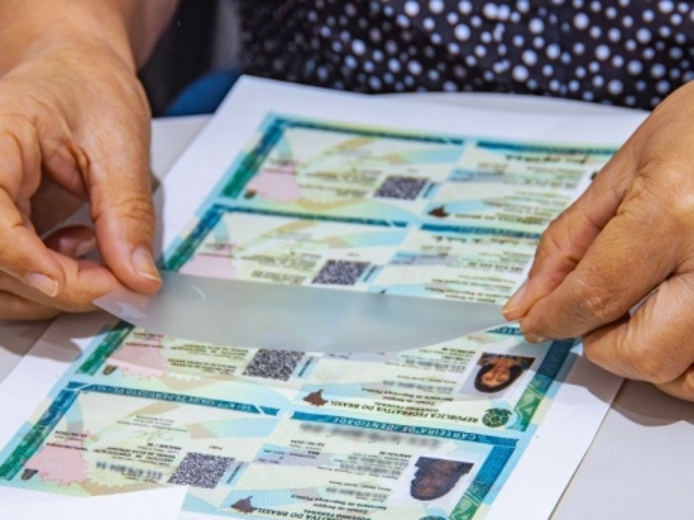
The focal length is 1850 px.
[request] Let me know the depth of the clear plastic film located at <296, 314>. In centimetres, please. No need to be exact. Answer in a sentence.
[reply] The clear plastic film located at <296, 314> sits 75 centimetres from the camera.
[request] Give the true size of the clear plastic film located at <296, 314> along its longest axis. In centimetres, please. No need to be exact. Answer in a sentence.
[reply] The estimated length of the clear plastic film located at <296, 314> is 17 centimetres.
